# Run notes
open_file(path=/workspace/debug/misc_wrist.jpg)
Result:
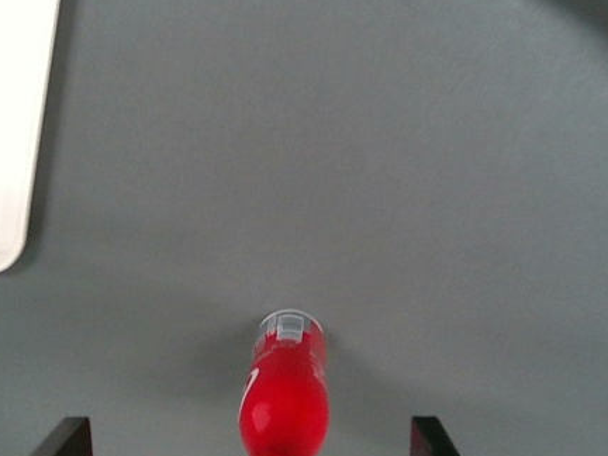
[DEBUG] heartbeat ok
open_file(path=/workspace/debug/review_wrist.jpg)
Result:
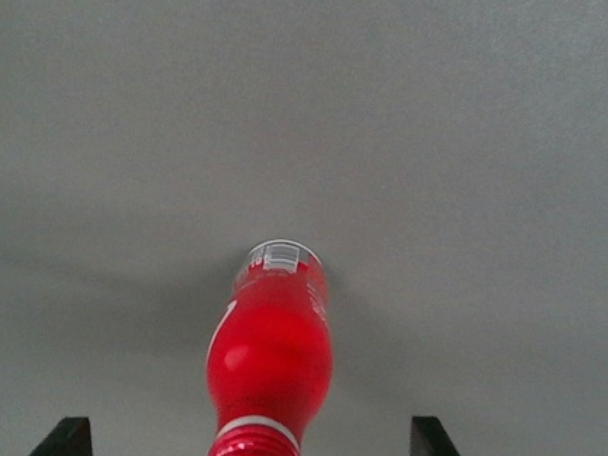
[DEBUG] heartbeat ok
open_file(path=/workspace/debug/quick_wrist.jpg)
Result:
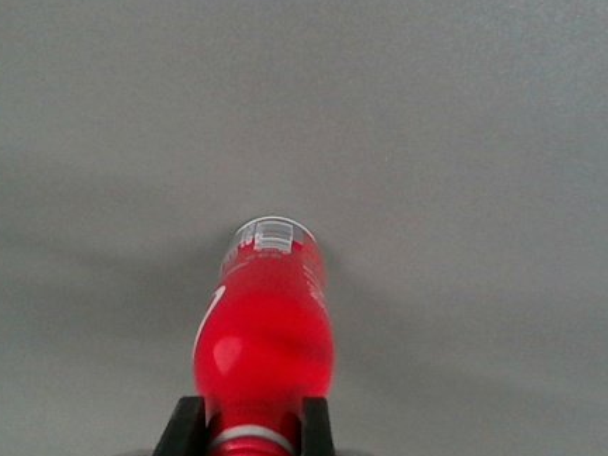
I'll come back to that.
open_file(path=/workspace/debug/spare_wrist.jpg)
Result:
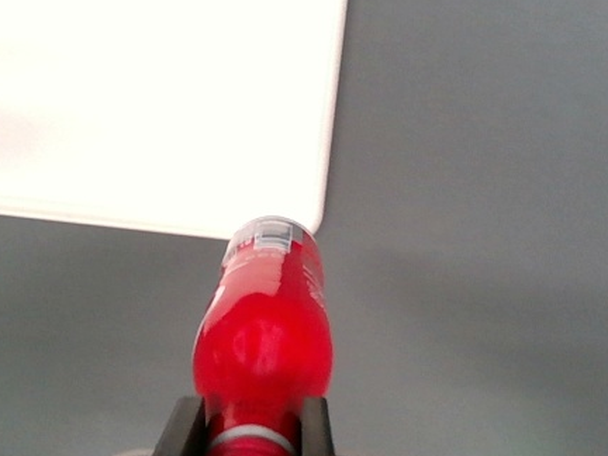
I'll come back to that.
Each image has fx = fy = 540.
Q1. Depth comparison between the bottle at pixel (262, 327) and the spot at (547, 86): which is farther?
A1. spot at (547, 86)

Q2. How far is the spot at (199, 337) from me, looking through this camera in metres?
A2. 0.189

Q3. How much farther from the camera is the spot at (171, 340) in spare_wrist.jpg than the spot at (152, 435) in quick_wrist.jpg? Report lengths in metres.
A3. 0.205

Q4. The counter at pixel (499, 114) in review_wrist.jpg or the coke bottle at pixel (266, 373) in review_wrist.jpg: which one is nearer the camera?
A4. coke bottle

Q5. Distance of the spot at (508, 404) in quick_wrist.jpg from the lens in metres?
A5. 0.333

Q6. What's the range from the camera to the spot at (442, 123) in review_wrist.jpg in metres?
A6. 0.307

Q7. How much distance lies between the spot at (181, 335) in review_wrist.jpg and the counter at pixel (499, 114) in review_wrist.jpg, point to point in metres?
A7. 0.228

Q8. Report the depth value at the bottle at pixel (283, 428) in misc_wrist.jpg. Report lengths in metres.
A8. 0.277

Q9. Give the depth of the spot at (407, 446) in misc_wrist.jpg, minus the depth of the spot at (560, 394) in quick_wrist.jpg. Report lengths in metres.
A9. 0.105

